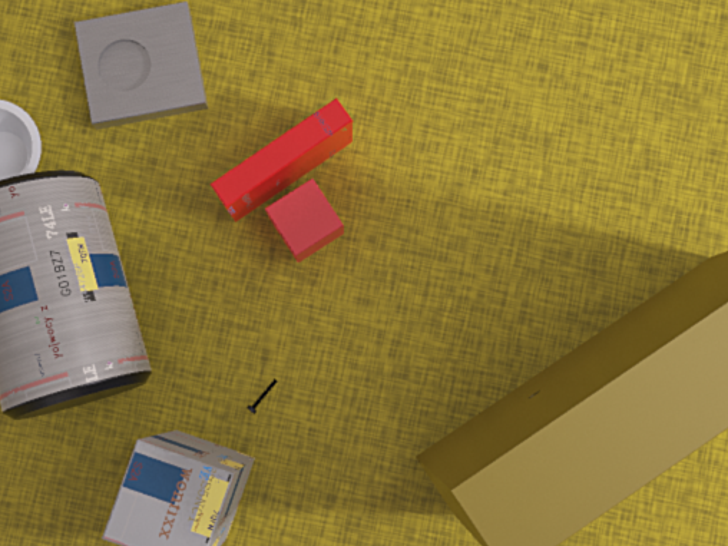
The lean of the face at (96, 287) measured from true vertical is 41 deg.
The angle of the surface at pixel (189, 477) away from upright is 90 deg.
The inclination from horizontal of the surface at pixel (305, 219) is 0 deg.
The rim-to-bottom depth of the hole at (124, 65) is 3 mm.
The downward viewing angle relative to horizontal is 83 deg.
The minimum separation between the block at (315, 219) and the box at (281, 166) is 8 mm.
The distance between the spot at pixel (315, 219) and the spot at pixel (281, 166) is 34 mm.
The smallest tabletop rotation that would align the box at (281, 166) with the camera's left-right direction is 35 deg.
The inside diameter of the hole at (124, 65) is 29 mm.
